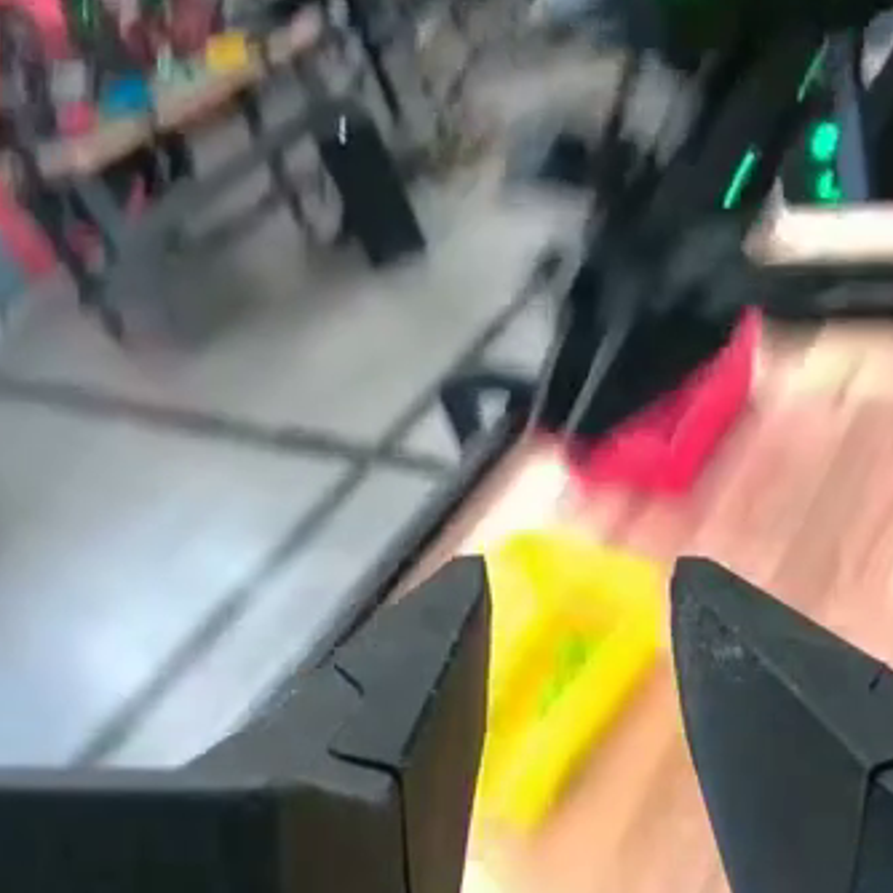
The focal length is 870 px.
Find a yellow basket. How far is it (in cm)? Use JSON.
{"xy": [578, 594], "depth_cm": 51.3}
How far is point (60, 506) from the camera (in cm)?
284.3
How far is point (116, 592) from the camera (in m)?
2.349
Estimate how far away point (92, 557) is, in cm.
253.4
